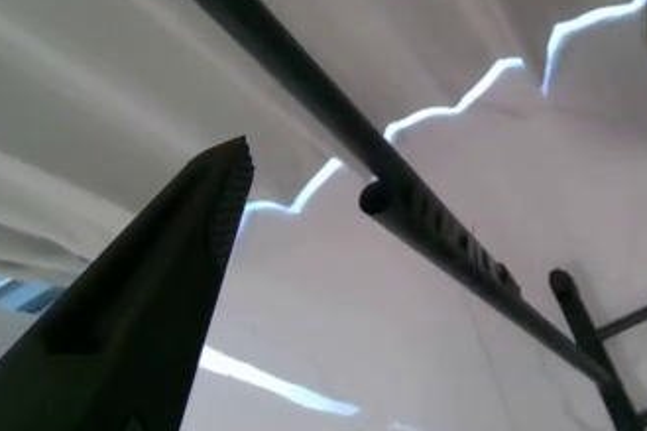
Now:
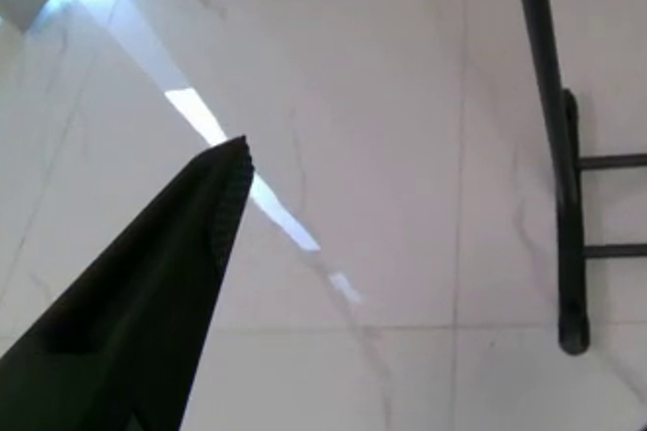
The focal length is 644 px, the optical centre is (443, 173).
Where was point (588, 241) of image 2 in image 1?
[637, 407]
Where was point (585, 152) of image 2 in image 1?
[598, 322]
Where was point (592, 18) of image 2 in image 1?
[547, 183]
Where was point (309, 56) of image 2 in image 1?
[315, 314]
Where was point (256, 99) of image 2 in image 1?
[286, 375]
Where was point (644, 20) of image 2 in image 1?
[591, 169]
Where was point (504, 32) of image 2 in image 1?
[477, 226]
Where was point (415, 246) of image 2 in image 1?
out of view
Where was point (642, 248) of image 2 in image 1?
out of view
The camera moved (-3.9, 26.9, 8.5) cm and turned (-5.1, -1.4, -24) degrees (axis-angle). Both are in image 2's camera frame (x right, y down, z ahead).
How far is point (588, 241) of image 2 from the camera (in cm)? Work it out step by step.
Match in image 1: (637, 407)
Lens distortion: small
Corrected for the turn = (637, 407) rotated by (5.1, 1.4, 24) degrees = (550, 406)
Disparity in y = 406 - 241 = 165 px
Pixels from centre = 406 - 173 = 233 px
Depth = (focal length * move down - pixels from centre * move ahead) / disparity = (644 * 26.9 - 233 * 8.5) / 165 = (17323.6 - 1980.5) / 165 = 15343.1 / 165 = 93.0 cm
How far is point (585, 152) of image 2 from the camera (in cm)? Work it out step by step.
Match in image 1: (598, 322)
Lens distortion: small
Corrected for the turn = (598, 322) rotated by (5.1, 1.4, 24) degrees = (550, 317)
Disparity in y = 317 - 152 = 165 px
Pixels from centre = 317 - 173 = 144 px
Depth = (focal length * move down - pixels from centre * move ahead) / disparity = (644 * 26.9 - 144 * 8.5) / 165 = (17323.6 - 1224) / 165 = 16099.6 / 165 = 97.6 cm
